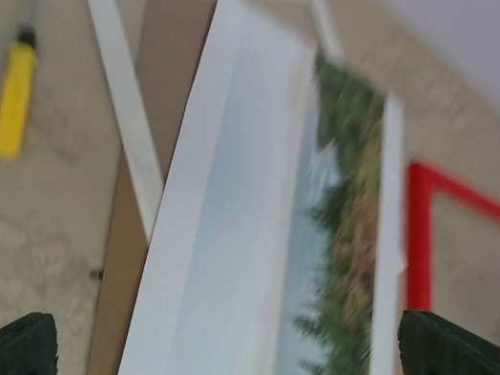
<question>Do you need to move left to be aligned with the yellow screwdriver located at [7, 140]?</question>
<answer>yes</answer>
<question>How far forward along the tool axis does the yellow screwdriver located at [7, 140] sit relative to the gripper's fingertips?</question>
<answer>17.3 centimeters</answer>
